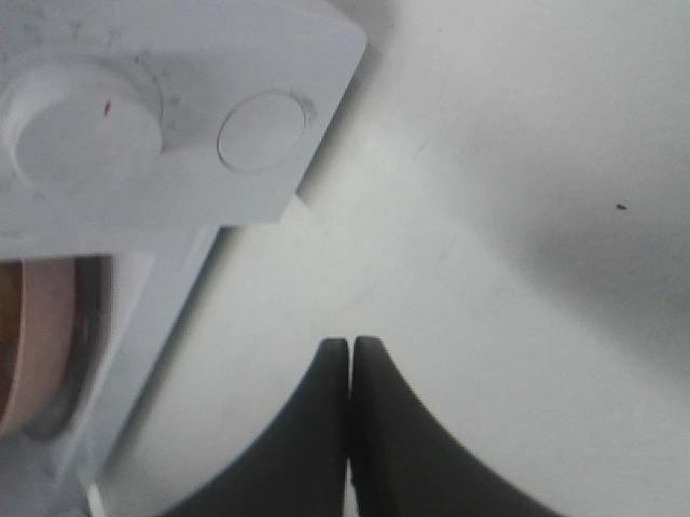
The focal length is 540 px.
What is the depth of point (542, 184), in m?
0.17
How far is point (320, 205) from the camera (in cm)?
23.8
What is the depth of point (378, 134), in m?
0.21
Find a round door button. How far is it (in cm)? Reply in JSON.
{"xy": [261, 133], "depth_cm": 19.2}
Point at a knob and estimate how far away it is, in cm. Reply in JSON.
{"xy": [74, 135], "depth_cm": 13.6}
